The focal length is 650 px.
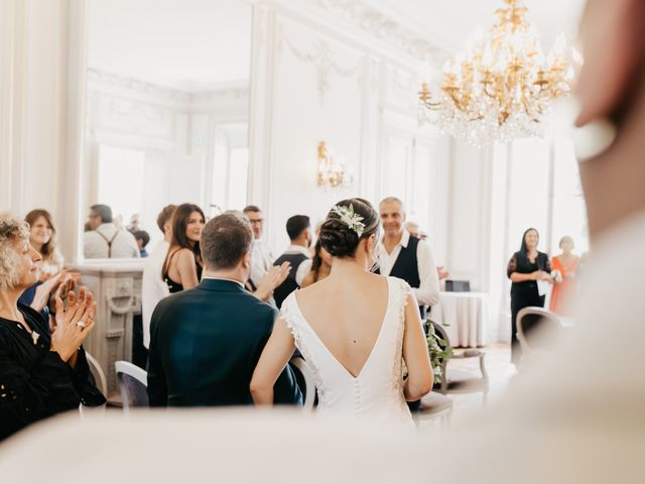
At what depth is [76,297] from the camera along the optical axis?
253cm

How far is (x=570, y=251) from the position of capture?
768 centimetres

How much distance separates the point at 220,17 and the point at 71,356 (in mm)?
5052

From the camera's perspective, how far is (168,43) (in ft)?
20.7

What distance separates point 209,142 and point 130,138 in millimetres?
1032

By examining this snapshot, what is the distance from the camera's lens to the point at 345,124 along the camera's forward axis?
855cm

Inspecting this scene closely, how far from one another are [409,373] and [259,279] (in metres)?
2.98

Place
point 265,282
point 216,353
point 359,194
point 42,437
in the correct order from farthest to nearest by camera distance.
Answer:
1. point 359,194
2. point 265,282
3. point 216,353
4. point 42,437

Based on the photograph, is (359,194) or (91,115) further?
(359,194)

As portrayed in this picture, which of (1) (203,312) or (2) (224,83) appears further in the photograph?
(2) (224,83)

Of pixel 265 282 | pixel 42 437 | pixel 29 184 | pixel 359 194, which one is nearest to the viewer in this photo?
pixel 42 437

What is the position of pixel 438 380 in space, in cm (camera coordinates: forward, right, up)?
(366, 66, -78)

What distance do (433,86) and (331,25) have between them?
3196mm

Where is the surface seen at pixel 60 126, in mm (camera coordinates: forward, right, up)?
(5305, -2146, 947)

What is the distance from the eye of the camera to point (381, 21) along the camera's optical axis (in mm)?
9094

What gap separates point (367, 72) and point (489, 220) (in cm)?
355

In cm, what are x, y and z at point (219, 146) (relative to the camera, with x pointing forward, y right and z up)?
(679, -109, 100)

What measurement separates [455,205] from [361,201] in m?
9.03

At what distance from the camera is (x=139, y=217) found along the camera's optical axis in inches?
227

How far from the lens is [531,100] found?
19.9 feet

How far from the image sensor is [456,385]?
195 inches

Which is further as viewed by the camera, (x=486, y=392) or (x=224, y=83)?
(x=224, y=83)

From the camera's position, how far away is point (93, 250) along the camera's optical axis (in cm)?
544
